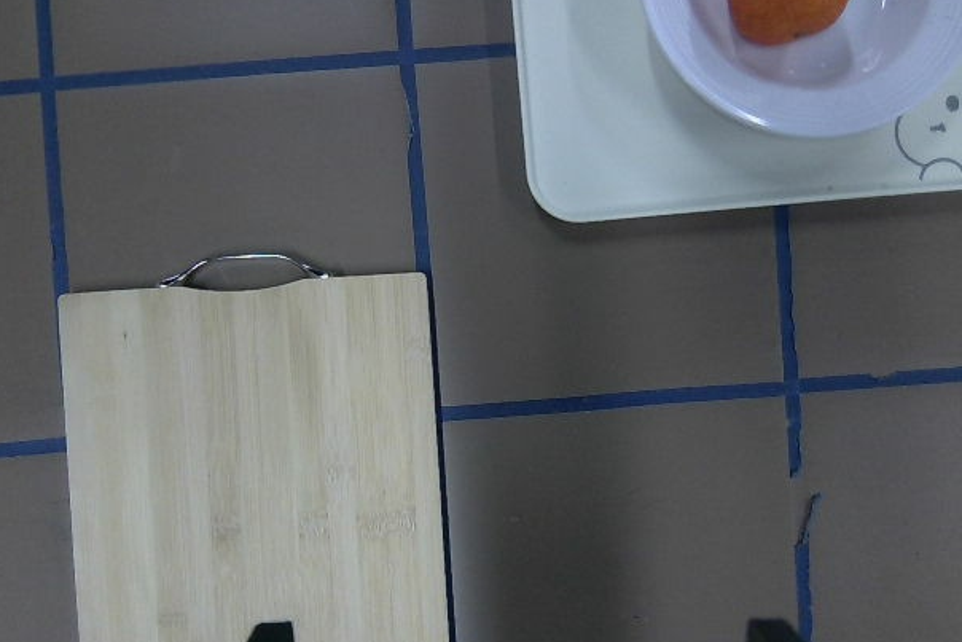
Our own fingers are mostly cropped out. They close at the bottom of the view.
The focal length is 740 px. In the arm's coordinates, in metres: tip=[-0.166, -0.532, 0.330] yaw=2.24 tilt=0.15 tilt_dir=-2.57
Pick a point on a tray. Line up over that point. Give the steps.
Tray: at (626, 150)
Going straight down, the gripper lands at: (473, 476)
Error right in the picture ≈ 0.107 m
Error up in the picture ≈ 0.215 m
Picture right, in the arm's axes = (cos(yaw), sin(yaw)) = (cos(2.24), sin(2.24)) = (-0.620, 0.784)
Picture up, in the arm's axes = (-sin(yaw), cos(yaw)) = (-0.784, -0.620)
Move = error right * picture right + error up * picture up = 0.107 * (-0.620, 0.784) + 0.215 * (-0.784, -0.620) = (-0.235, -0.049) m
Target = tip + move = (-0.166, -0.532) + (-0.235, -0.049) = (-0.401, -0.581) m
Distance to move = sqrt((-0.235)^2 + (-0.049)^2) = 0.240 m
Lined up before the move (within 0.02 m)? 0.240 >= 0.02, so no
